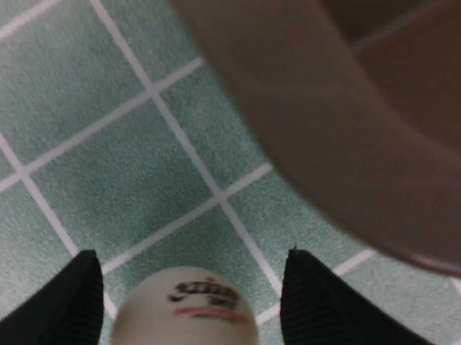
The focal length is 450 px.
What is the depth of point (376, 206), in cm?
5.0
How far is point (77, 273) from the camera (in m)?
0.100
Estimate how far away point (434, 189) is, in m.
0.049
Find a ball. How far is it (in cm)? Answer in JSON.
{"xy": [185, 308], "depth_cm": 10.7}
